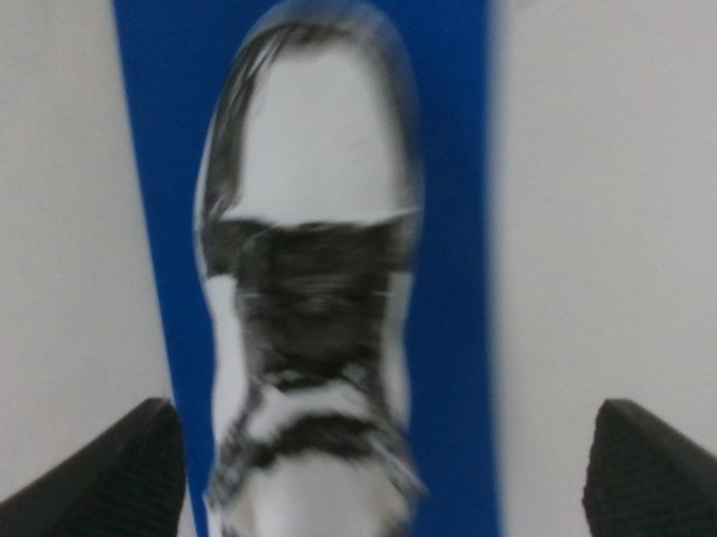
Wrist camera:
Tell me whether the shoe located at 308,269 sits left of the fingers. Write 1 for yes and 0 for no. 1
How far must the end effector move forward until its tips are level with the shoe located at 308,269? 5.0 cm
